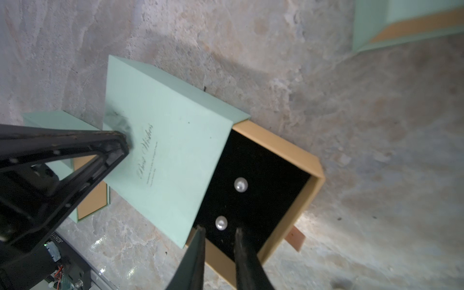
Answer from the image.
Query: to point at the tan cardboard drawer at (288, 215) how must the gripper move in left right and up down
[inches]
Result: 1.4 inches right and 0.7 inches up, roughly.
Query: Compute the left/right, up/down and forward/back components of the move to the mint-green cardboard sleeve at (170, 141), in the hand frame. [inches]
Result: Shift 1.3 inches left, 1.8 inches up and 1.1 inches forward.
Query: the depth at the tan cardboard drawer at (288, 215) in inches?
Result: Somewhere near 3.4 inches.
